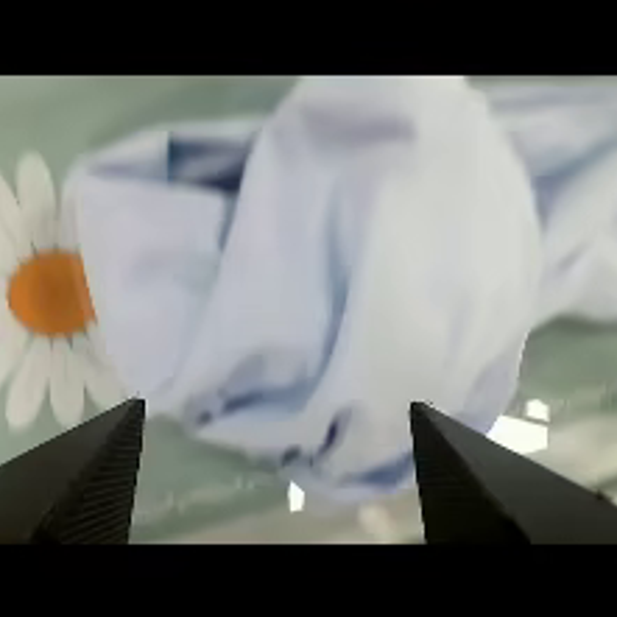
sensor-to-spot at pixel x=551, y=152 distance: 38 cm
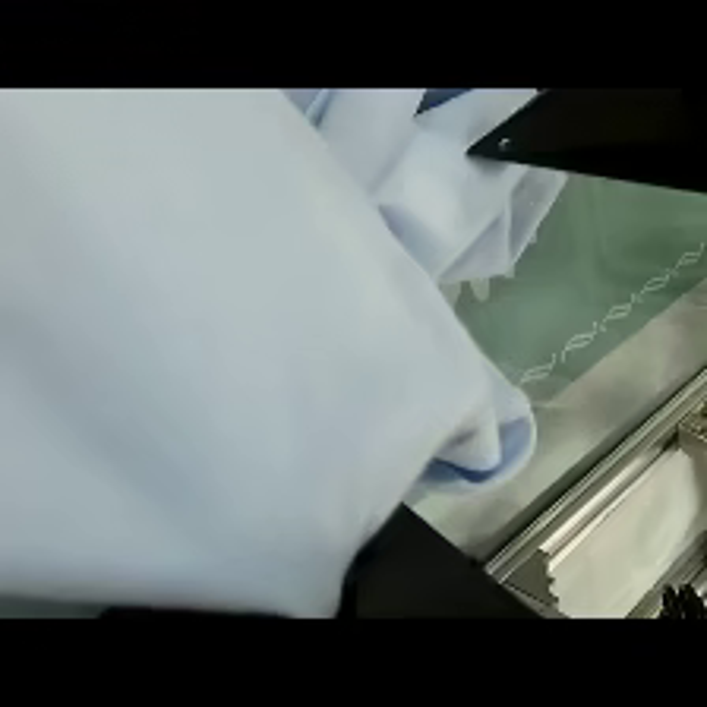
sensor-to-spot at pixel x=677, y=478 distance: 49 cm
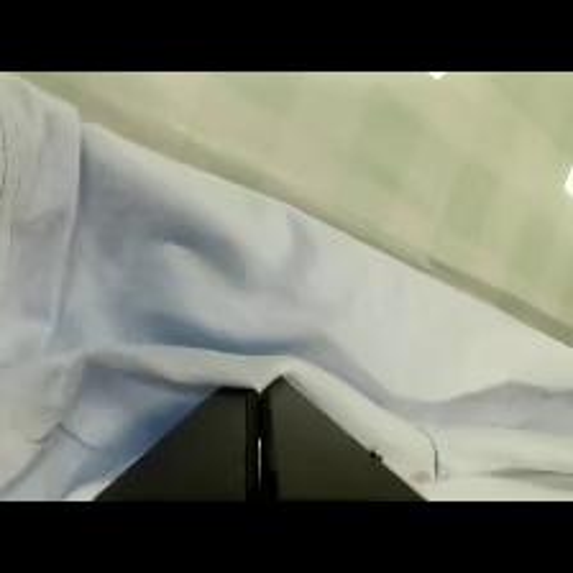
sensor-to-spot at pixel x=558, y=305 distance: 41 cm
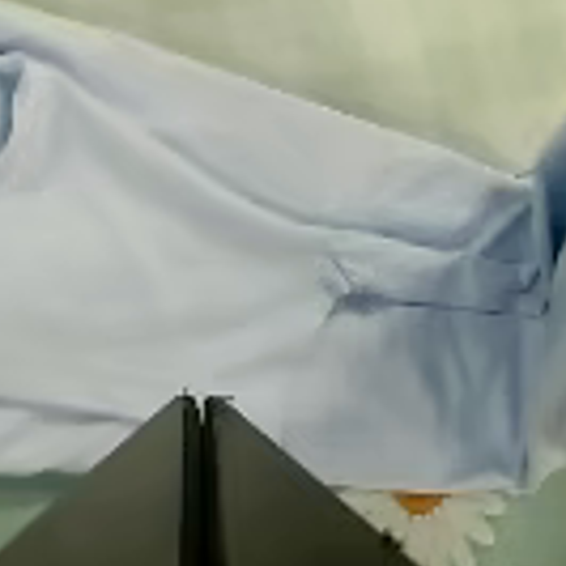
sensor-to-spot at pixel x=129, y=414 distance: 43 cm
